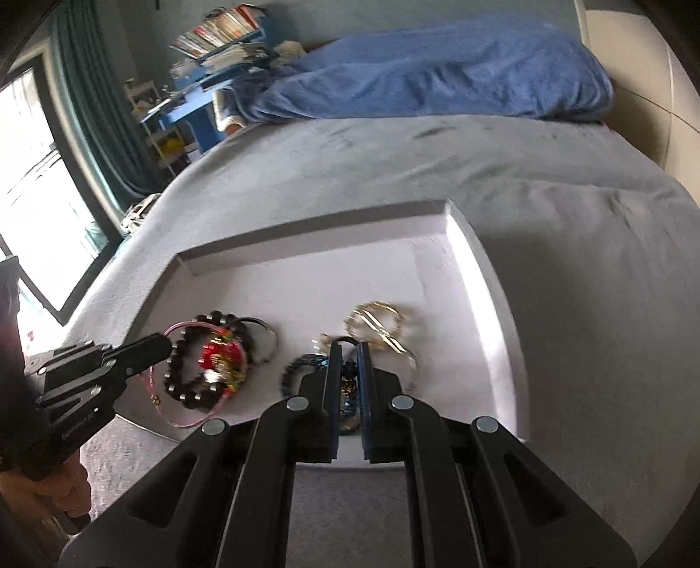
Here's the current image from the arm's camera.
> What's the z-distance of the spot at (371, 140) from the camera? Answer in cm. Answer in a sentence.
Measured from the camera, the spot at (371, 140) is 47.0 cm away.
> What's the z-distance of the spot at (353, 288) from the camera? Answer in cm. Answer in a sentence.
Measured from the camera, the spot at (353, 288) is 21.1 cm away.
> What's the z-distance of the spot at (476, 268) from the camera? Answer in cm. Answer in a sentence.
Measured from the camera, the spot at (476, 268) is 17.1 cm away.
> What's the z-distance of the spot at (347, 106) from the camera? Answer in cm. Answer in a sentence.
Measured from the camera, the spot at (347, 106) is 71.2 cm away.
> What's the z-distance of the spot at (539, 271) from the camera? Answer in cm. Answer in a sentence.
Measured from the camera, the spot at (539, 271) is 18.1 cm away.
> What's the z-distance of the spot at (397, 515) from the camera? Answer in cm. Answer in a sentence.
Measured from the camera, the spot at (397, 515) is 9.8 cm away.
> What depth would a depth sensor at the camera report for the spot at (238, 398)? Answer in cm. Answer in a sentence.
The camera's distance to the spot at (238, 398) comes out to 16.6 cm.
